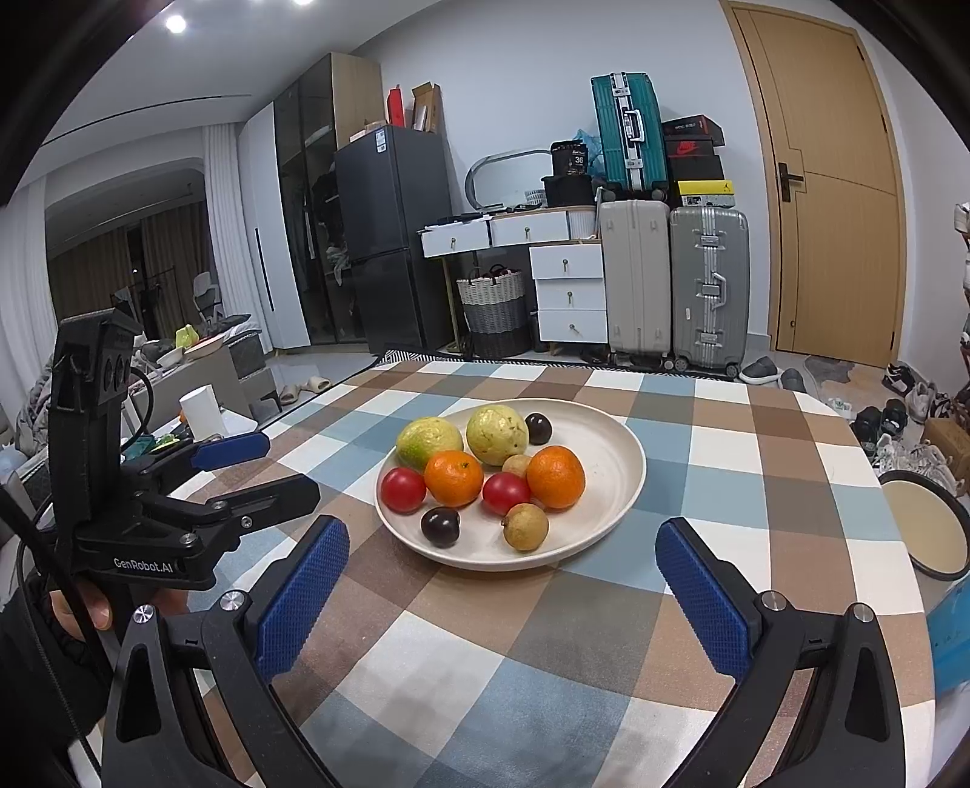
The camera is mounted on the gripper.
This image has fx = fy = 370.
The real-world width of the orange @ column 557, row 477 is close to 38 millimetres.
Ranking the plate @ column 611, row 455 and the orange @ column 557, row 477 by depth, the farther comes out as the plate.
From the lens, the fridge is about 1718 millimetres away.
A straight line from the fridge @ column 392, row 176 to the plate @ column 611, row 455 would be 2121 millimetres long.
